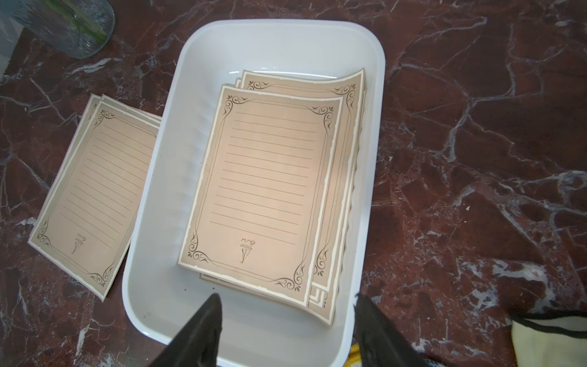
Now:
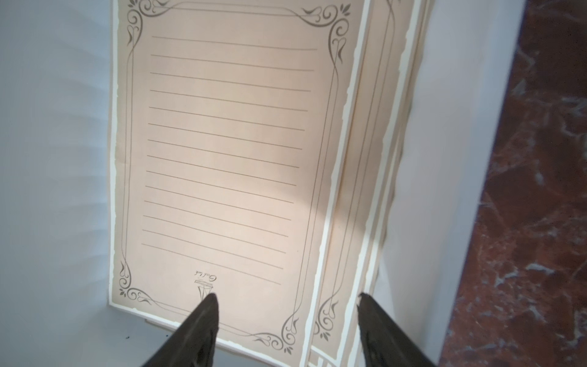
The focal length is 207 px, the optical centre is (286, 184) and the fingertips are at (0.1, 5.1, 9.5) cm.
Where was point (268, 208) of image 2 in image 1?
[290, 199]
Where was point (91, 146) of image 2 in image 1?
[193, 162]
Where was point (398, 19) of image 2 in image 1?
[352, 114]
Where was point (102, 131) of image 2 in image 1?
[200, 155]
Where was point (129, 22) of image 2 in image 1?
[225, 105]
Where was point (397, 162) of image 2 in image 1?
[354, 172]
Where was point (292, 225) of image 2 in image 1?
[303, 208]
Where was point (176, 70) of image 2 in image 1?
[246, 128]
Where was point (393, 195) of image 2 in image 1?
[353, 187]
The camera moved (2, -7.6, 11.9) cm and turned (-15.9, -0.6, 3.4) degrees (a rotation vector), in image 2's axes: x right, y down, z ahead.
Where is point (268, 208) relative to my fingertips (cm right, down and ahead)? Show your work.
In image 1: (290, 199)
Lens distortion: small
With the camera's turn undone = (290, 199) rotated by (15.9, 0.6, -3.4) degrees = (291, 141)
Parallax in y = 141 - 208 = -67 px
Pixels from centre = 141 - 184 = -43 px
Depth = (focal length × move down - pixels from centre × move ahead) / parallax = (207 × (-7.6) - (-43) × 11.9) / (-67) = (-1573.2 - (-511.7)) / (-67) = -1061.5 / (-67) = 15.8 cm
Right of the camera = (x - centre x) × depth / focal length = (268 - 286) × 15.8 / 207 = -1.4 cm
Down from the camera = (y - centre y) × depth / focal length = (208 - 184) × 15.8 / 207 = 1.8 cm
Offset = (right, down, depth) - fingertips = (-1.4, 1.8, 15.8) - (0.1, 5.1, 9.5) = (-1.5, -3.3, 6.3) cm
Would the fingertips close on that exact spot? no
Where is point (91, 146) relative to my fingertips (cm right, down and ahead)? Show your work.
In image 1: (193, 162)
Lens distortion: small
With the camera's turn undone = (193, 162) rotated by (15.9, 0.6, -3.4) degrees = (186, 107)
Parallax in x = 186 - 91 = 95 px
Pixels from centre = 186 - 286 = -100 px
Depth = (focal length × move right - pixels from centre × move ahead) / parallax = (207 × 2 - (-100) × 11.9) / 95 = (414 - (-1190)) / 95 = 1604 / 95 = 16.9 cm
Right of the camera ≈ -16.0 cm
Down from the camera ≈ -2.9 cm
Offset = (right, down, depth) - fingertips = (-16.0, -2.9, 16.9) - (0.1, 5.1, 9.5) = (-16.1, -8.0, 7.4) cm
Would the fingertips close on that exact spot? no
